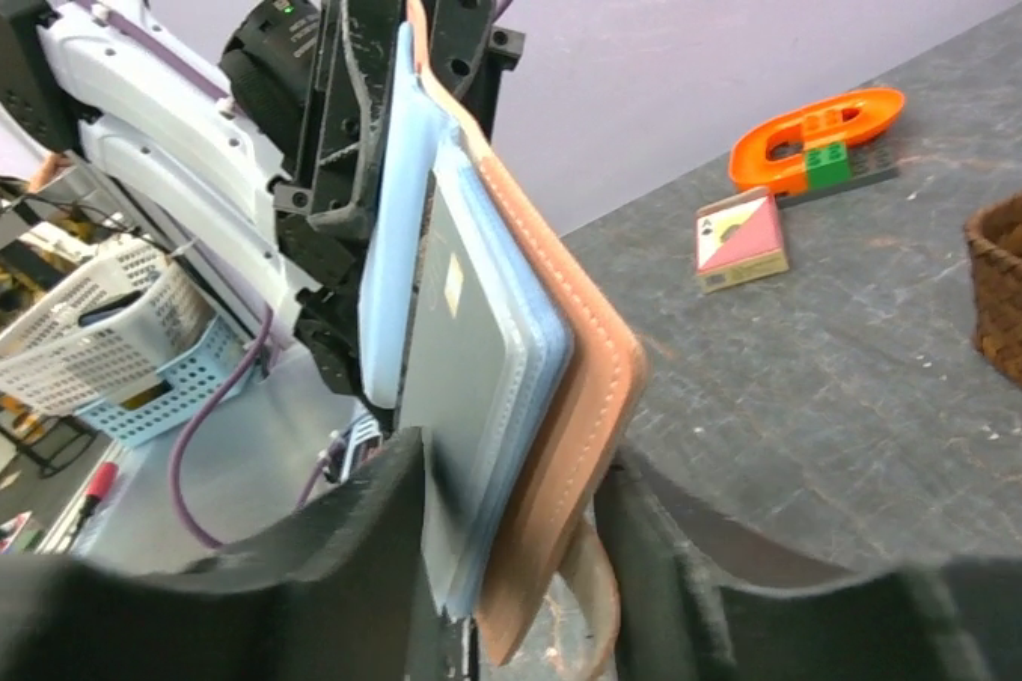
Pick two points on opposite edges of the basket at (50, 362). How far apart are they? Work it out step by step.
True span ≈ 25.2 cm
Edges: (15, 397), (183, 271)
Span in pixels = √((183 - 15)² + (397 - 271)²) = 210 px
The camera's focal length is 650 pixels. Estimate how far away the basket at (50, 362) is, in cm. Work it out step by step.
Distance from the camera = focal length · true span / span in pixels = 650 · 25.2 / 210 = 78.0 cm
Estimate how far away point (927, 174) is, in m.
0.49
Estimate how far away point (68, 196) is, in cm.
72.8
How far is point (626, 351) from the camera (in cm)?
9.0
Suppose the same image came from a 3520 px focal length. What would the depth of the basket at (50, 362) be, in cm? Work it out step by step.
Distance from the camera = focal length · true span / span in pixels = 3520 · 25.2 / 210 = 422.4 cm
